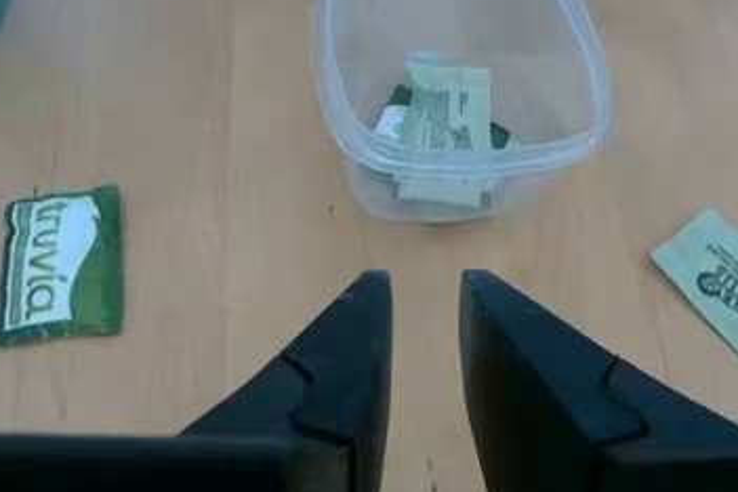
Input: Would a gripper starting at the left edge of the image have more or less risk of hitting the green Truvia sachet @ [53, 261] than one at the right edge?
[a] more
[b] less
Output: a
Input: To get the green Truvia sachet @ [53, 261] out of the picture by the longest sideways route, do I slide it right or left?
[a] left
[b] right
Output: b
